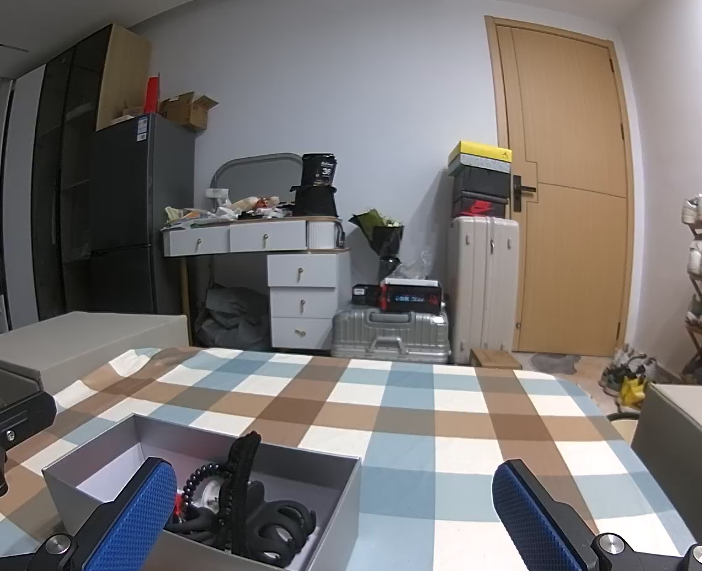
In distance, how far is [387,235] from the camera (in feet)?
6.247

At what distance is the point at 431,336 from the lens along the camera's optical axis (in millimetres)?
1444

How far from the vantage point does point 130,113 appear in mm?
1995

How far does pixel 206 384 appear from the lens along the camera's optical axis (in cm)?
47.3

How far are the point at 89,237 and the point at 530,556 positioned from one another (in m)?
2.583

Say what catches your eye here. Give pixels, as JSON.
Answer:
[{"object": "black beaded band", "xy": [240, 478]}]

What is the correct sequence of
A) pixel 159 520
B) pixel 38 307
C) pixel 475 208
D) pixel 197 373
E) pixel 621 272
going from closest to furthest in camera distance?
pixel 159 520, pixel 197 373, pixel 475 208, pixel 621 272, pixel 38 307

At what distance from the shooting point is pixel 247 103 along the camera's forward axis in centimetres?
216.5

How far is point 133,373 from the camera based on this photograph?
1.647 feet

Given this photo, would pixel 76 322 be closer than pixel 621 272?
Yes

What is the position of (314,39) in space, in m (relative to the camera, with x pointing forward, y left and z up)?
(2.054, 0.210, 1.592)

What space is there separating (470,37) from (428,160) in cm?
90.7

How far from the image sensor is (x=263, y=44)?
2105 millimetres

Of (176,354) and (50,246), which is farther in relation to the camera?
(50,246)

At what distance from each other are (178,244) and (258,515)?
1905mm

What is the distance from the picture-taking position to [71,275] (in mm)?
2055

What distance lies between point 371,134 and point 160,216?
126.7 centimetres

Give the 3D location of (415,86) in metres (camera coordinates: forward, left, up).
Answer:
(1.999, -0.381, 1.181)
